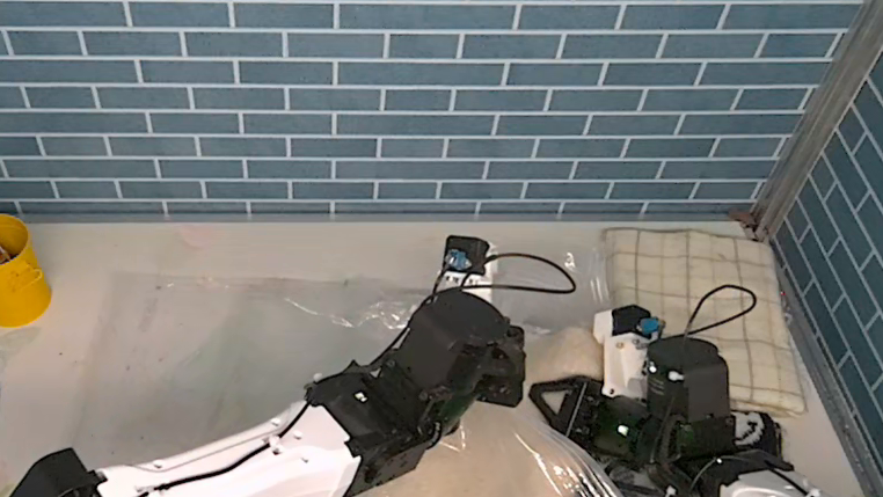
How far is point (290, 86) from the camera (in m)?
1.09
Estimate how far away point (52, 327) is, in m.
1.11
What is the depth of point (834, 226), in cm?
112.2
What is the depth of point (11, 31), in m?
1.03
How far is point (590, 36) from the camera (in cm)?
103.9
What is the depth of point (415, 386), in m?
0.63
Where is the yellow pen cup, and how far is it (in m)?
(13, 290), 1.054 m
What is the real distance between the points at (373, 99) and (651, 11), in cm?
35.0
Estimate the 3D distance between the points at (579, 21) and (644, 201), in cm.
35.0
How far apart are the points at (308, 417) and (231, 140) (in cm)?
64.8
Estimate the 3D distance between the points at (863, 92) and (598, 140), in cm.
31.8
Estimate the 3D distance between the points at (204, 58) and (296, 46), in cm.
11.5
